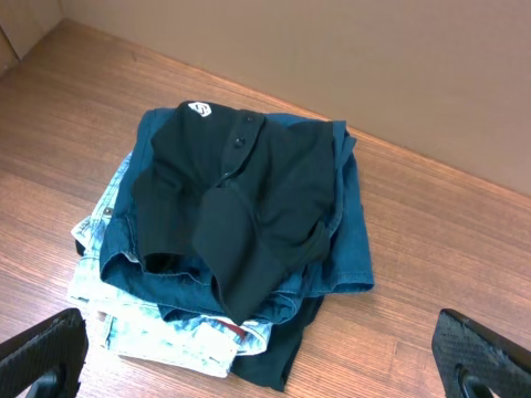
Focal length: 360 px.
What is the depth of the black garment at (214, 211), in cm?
33.2
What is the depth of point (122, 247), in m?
0.309
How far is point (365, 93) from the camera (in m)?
0.492
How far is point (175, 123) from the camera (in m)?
0.366
